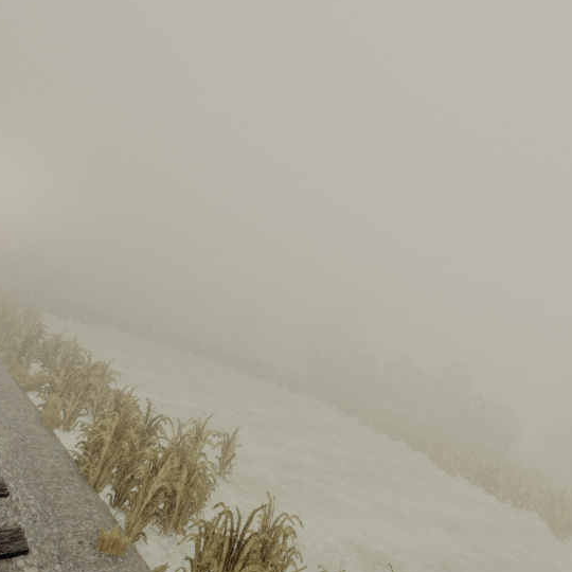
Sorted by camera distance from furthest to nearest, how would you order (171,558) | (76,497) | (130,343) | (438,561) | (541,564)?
(130,343) > (541,564) > (438,561) > (171,558) > (76,497)

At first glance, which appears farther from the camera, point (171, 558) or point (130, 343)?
point (130, 343)

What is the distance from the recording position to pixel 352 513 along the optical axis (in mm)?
10470

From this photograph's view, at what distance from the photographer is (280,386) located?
34.2m

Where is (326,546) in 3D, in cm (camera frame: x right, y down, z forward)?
(97, 634, 815)

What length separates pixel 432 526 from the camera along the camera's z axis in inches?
445

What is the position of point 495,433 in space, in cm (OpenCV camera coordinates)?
(1538, 1102, 2546)

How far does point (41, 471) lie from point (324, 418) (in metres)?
24.0

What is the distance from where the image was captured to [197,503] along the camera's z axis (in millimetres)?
6433

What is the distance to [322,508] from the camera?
10.1m

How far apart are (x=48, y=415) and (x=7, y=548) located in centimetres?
489

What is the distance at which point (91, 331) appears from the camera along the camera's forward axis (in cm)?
3440

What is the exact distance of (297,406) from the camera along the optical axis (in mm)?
29291

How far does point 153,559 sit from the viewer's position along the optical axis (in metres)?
5.77

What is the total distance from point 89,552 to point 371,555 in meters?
7.02

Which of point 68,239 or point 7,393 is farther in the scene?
point 68,239

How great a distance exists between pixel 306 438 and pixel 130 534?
14.6 m

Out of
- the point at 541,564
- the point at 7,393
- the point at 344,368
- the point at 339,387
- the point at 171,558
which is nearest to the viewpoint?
the point at 171,558

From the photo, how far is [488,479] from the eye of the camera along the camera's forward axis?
55.0 feet

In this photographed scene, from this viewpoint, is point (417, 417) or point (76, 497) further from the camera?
point (417, 417)
